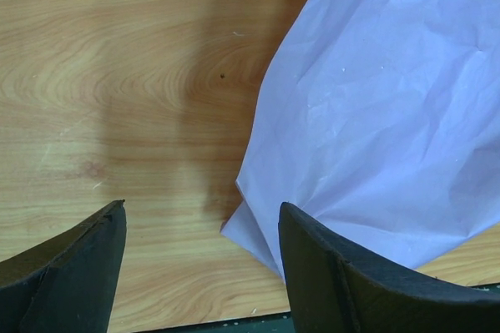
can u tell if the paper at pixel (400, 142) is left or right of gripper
right
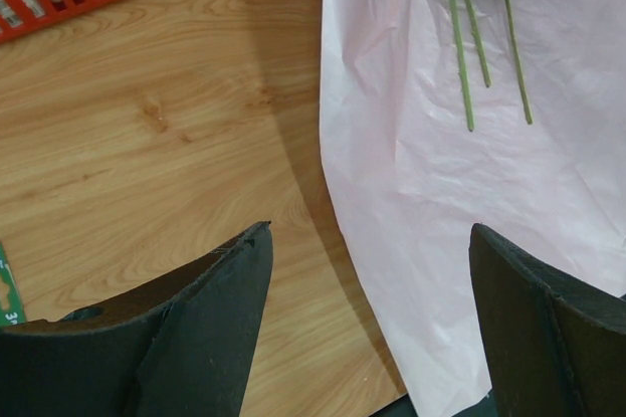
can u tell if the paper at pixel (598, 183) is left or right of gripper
right
